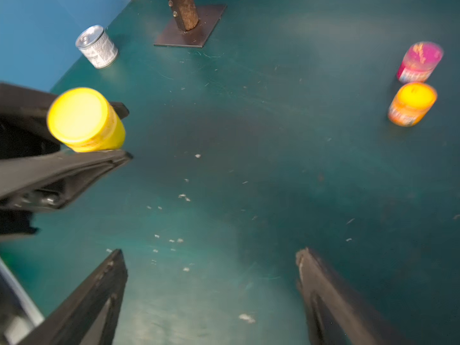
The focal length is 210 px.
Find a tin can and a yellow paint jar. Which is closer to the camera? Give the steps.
Tin can: at (93, 43), depth ≈ 50.9 cm
Yellow paint jar: at (83, 119), depth ≈ 11.9 cm
Compare the depths: 11.9 < 50.9
Closer: yellow paint jar
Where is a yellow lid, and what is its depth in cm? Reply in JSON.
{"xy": [416, 94], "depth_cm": 25.1}
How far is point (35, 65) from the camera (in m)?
0.56
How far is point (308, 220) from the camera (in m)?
0.25
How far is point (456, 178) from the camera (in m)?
0.23
